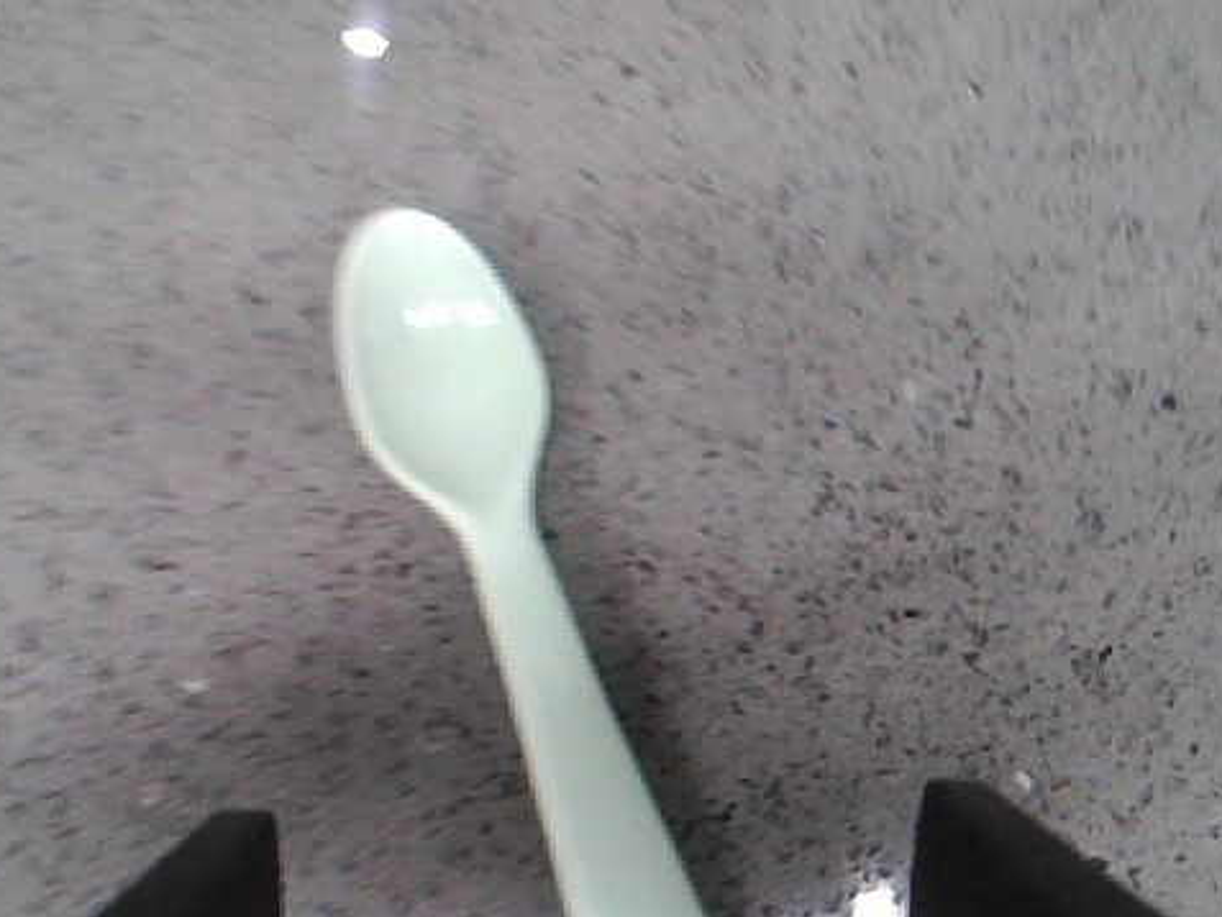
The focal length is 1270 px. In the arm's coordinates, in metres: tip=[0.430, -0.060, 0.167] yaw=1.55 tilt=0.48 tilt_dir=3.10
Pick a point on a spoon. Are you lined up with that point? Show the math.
Spoon: pixel (531, 657)
Going straight down, the gripper lands at: (571, 794)
Offset right in the picture ~ -0.006 m
Offset up in the picture ~ 0.023 m
Picture right, in the arm's axes = (cos(yaw), sin(yaw)) = (cos(1.55), sin(1.55)) = (0.021, 1.000)
Picture up, in the arm's axes = (-sin(yaw), cos(yaw)) = (-1.000, 0.021)
Move = offset right * picture right + offset up * picture up = -0.006 * (0.021, 1.000) + 0.023 * (-1.000, 0.021) = (-0.023, -0.006) m
Target = tip + move = (0.430, -0.060) + (-0.023, -0.006) = (0.407, -0.066) m
Distance to move = sqrt((-0.023)**2 + (-0.006)**2) = 0.024 m
Lined up (within 0.02 m)? 0.024 >= 0.02, so no
